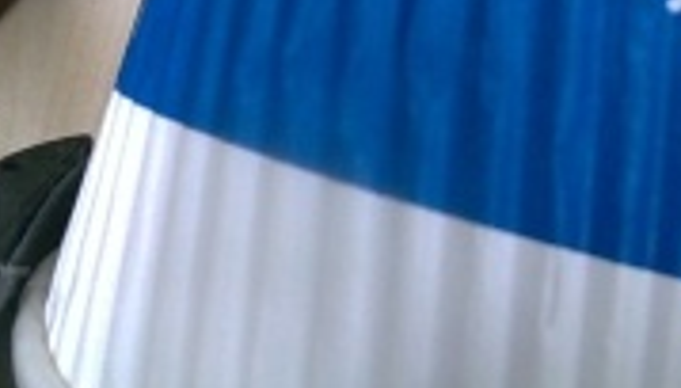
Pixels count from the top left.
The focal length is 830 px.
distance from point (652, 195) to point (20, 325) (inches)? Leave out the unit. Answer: 2.0
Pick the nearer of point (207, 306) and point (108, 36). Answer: point (207, 306)
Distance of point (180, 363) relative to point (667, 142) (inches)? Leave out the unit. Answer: 1.3
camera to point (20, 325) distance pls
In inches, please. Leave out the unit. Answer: 2.7
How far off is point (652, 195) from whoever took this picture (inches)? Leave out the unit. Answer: 2.0
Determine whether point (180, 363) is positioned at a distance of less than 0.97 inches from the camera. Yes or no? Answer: No
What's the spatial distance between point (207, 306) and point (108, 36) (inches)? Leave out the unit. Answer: 5.5
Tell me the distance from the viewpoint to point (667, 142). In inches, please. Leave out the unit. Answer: 2.0
